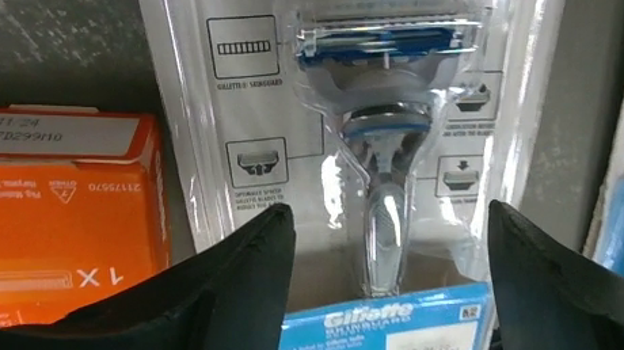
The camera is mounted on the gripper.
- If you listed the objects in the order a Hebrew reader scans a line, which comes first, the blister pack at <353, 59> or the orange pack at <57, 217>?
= the blister pack
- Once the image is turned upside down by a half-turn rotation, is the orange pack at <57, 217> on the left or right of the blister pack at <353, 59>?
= right
